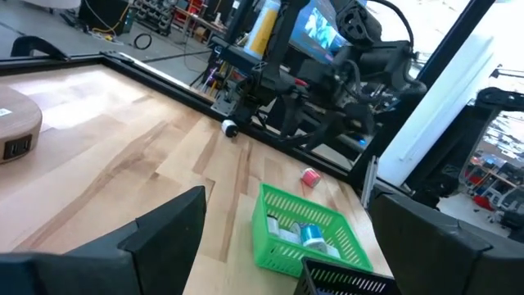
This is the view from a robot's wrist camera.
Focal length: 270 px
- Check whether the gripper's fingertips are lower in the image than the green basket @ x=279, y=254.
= no
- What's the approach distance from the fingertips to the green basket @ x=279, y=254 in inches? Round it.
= 6
